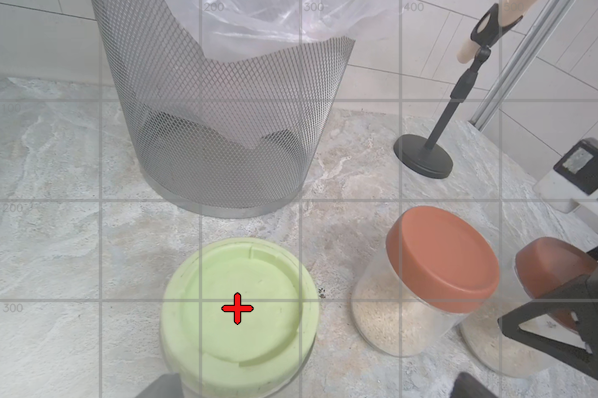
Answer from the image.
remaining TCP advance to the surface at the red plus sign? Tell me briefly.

Something like 5.0cm.

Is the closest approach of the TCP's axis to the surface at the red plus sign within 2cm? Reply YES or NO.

NO.

